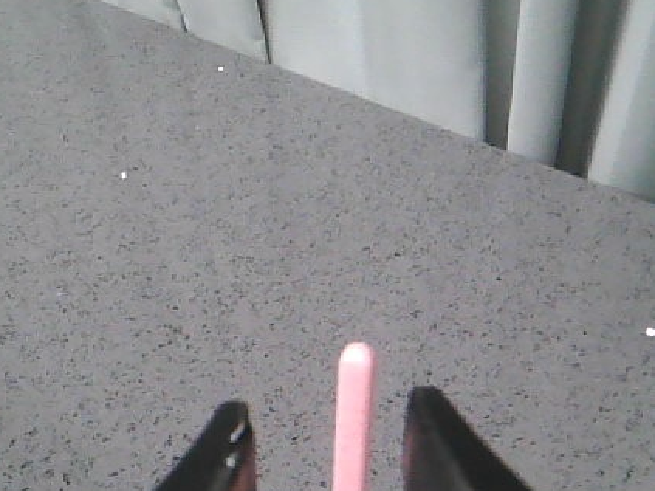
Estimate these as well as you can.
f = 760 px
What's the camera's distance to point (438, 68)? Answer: 52.5 centimeters
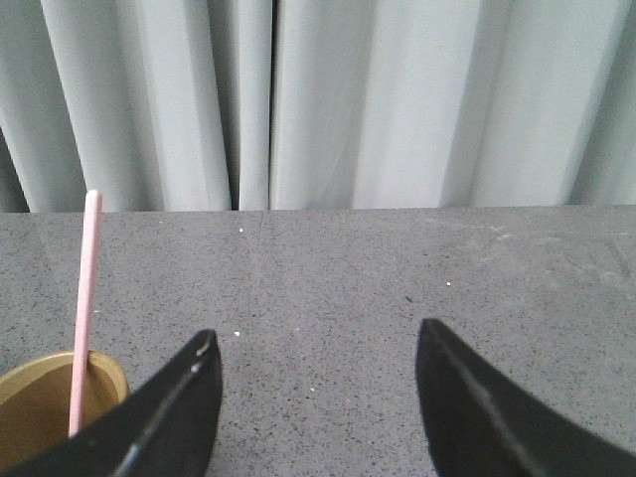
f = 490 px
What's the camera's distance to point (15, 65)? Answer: 58.0 centimeters
